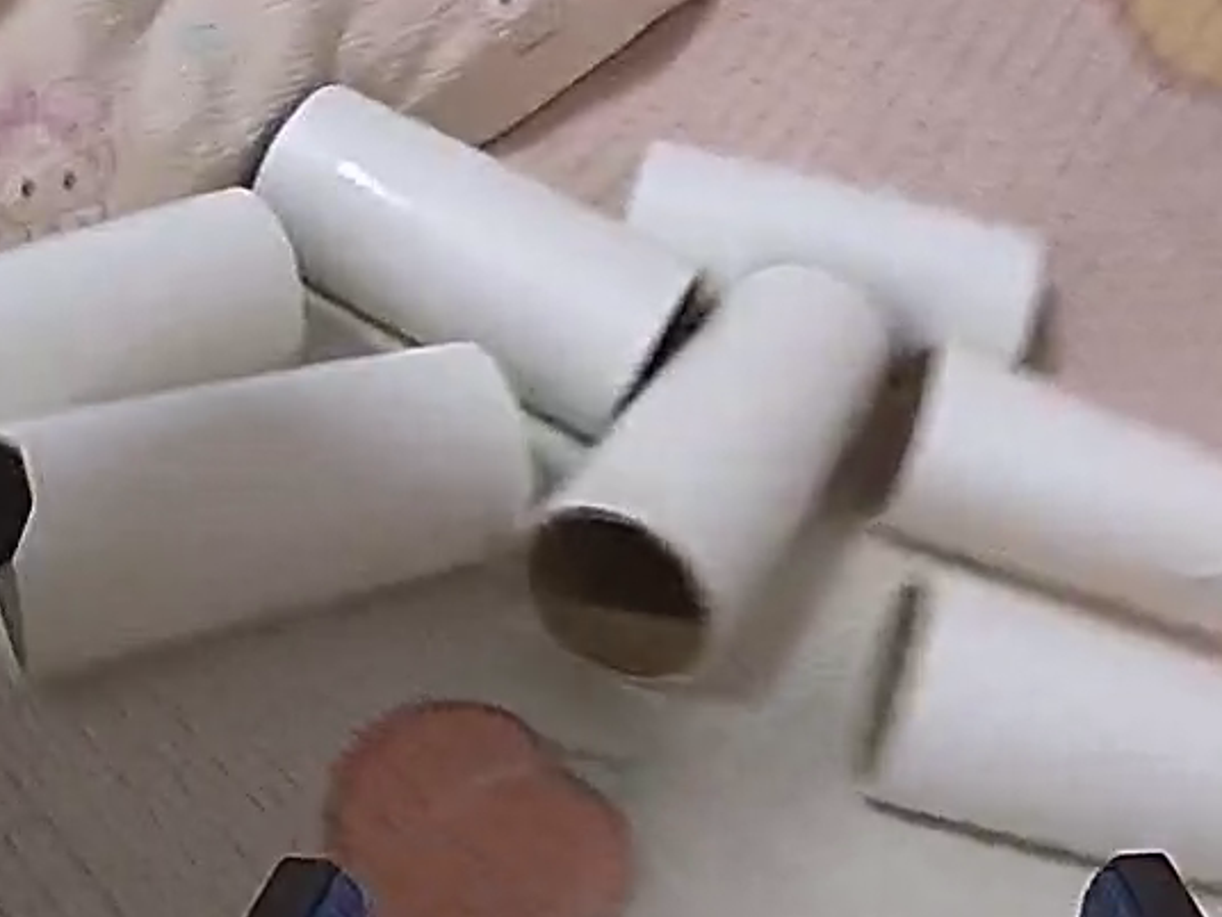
Question: Would a small pan to the left move the short tube at (x=1106, y=758) closer to the edge of the picture?
(A) no (B) yes
Answer: B

Question: To slide the end-on tube at (x=707, y=500) away from the short tube at (x=1106, y=758), which way do I push it, right or left, from the camera's view?
(A) right (B) left
Answer: B

Question: Measuring in pixels up from the bottom edge of the photo, is the short tube at (x=1106, y=758) at a lesser height than the end-on tube at (x=707, y=500)?
(A) no (B) yes
Answer: B

Question: Reading the picture as a north-up map, is the end-on tube at (x=707, y=500) further north than the short tube at (x=1106, y=758)?
(A) no (B) yes
Answer: B

